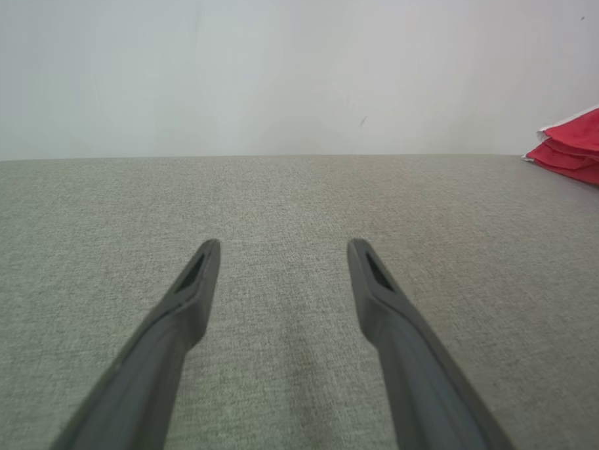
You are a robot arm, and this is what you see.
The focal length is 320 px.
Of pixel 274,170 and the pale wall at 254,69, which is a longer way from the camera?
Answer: the pale wall at 254,69
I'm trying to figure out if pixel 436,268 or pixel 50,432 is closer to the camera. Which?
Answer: pixel 50,432
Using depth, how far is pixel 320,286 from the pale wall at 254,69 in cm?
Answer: 35.8 centimetres
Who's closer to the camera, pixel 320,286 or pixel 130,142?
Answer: pixel 320,286
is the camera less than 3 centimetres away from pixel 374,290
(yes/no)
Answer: no
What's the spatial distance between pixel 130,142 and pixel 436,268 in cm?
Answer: 41.6 centimetres
